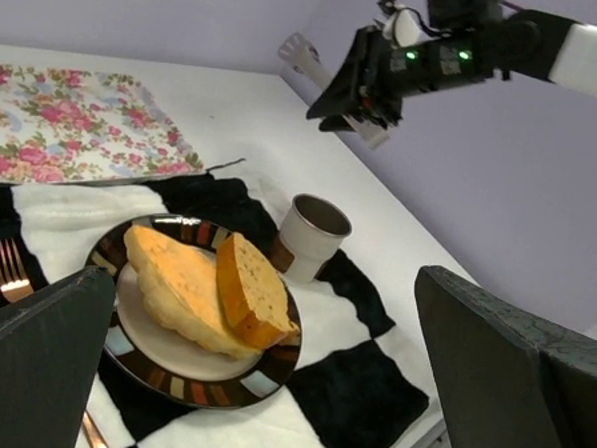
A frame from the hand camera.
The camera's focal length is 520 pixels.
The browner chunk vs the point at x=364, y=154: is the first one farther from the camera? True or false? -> false
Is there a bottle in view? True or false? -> false
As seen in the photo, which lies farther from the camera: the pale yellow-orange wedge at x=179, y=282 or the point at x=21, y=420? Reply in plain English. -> The pale yellow-orange wedge at x=179, y=282 is more distant.
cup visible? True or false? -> true
